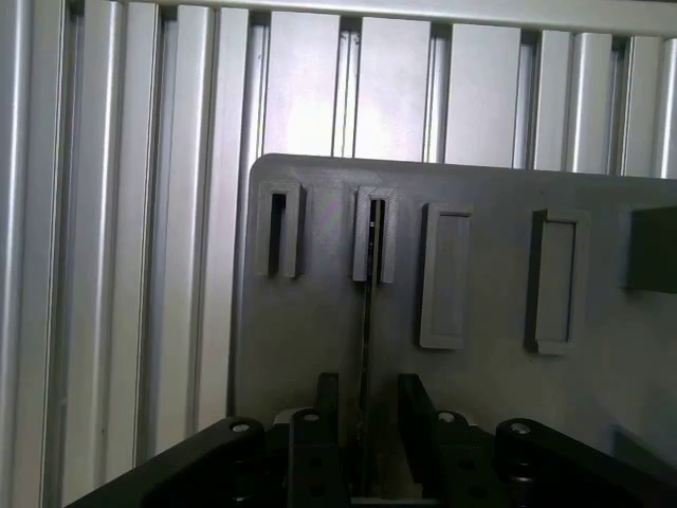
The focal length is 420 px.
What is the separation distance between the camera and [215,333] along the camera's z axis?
0.591 feet

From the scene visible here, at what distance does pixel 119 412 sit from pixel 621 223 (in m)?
0.231

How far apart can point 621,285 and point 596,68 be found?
9.5 cm

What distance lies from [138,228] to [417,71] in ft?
0.456

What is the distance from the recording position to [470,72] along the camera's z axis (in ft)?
0.592

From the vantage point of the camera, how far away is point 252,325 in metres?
0.175

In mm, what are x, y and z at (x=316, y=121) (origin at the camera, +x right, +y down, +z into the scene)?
(-9, -59, 180)

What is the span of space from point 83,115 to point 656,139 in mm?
251

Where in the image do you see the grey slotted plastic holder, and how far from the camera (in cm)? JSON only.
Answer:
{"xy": [498, 401], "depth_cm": 17.5}

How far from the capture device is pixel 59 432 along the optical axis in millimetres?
181

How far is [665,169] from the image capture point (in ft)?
0.597

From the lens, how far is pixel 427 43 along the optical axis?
7.10 inches

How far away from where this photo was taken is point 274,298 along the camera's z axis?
174 millimetres

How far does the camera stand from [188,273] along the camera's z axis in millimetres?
180

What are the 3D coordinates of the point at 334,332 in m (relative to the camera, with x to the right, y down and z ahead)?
(-0.001, 0.031, 0.174)
